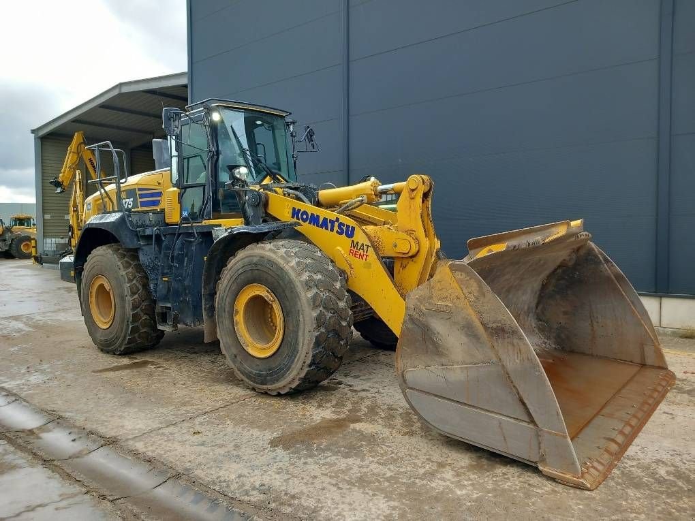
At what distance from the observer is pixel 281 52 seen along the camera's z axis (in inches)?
440

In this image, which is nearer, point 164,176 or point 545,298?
point 545,298

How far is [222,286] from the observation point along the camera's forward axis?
459 centimetres

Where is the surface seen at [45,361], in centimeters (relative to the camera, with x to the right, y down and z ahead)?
(-336, 113, 573)

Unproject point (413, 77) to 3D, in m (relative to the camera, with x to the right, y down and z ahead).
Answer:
(1.17, -3.21, 9.05)

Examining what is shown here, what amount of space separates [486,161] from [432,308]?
5707mm

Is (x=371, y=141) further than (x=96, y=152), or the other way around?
(x=371, y=141)

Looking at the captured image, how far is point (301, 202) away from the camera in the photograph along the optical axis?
4.73m

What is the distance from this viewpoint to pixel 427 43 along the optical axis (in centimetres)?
883

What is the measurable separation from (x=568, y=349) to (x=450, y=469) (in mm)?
1854

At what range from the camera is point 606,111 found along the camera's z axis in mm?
7133

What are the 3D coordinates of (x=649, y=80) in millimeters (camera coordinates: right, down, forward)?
(4023, -2400, 6863)

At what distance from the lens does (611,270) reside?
4.05 metres

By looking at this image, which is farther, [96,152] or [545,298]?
[96,152]

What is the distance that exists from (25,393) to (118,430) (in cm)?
157

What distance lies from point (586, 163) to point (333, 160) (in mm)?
4808

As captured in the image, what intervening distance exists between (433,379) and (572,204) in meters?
5.31

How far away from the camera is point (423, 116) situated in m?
8.95

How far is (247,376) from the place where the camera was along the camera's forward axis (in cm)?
437

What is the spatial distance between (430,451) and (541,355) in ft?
4.77

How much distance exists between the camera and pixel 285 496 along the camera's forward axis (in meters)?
2.71

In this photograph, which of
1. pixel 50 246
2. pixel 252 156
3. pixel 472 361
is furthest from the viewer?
pixel 50 246

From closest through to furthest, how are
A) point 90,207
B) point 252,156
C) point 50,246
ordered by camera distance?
1. point 252,156
2. point 90,207
3. point 50,246
